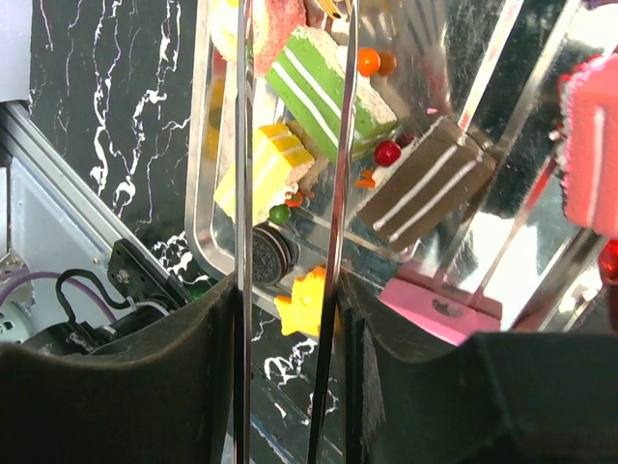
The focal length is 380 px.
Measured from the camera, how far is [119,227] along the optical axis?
38.7 cm

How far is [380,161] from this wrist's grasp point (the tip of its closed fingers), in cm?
8.2

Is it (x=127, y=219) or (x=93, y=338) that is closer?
(x=93, y=338)

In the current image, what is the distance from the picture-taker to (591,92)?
12.4 centimetres

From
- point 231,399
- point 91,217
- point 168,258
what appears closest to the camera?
point 231,399

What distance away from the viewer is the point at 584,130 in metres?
0.13

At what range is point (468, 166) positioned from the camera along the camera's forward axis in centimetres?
16.7

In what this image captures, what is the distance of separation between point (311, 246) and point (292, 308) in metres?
0.05

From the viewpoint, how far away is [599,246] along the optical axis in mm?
169

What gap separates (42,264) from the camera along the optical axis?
525mm

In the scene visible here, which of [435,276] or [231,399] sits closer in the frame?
[231,399]

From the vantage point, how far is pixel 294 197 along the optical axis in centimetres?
24.7

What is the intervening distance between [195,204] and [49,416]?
0.27m

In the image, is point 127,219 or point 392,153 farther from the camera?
point 127,219

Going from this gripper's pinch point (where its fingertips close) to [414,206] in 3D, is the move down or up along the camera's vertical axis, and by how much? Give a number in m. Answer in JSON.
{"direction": "up", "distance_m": 0.031}

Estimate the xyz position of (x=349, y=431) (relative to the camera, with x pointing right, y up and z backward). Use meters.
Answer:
(0.010, -0.049, -0.094)

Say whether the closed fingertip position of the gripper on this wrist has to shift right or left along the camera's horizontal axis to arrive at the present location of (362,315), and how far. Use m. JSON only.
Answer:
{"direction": "right", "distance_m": 0.021}

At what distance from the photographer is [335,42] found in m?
0.20

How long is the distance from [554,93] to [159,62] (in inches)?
9.99

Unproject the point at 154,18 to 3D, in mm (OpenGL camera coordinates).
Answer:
(-110, 153, -266)

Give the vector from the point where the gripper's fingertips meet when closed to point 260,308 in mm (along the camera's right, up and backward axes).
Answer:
(-33, -44, -165)

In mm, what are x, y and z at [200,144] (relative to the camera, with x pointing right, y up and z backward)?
(-78, 65, -271)

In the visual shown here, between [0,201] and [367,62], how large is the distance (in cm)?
55.8

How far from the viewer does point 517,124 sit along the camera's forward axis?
0.573 feet

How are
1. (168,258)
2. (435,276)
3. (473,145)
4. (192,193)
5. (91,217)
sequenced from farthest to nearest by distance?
(91,217) > (168,258) > (192,193) > (435,276) > (473,145)

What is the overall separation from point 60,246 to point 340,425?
0.40 metres

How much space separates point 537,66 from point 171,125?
24.5 cm
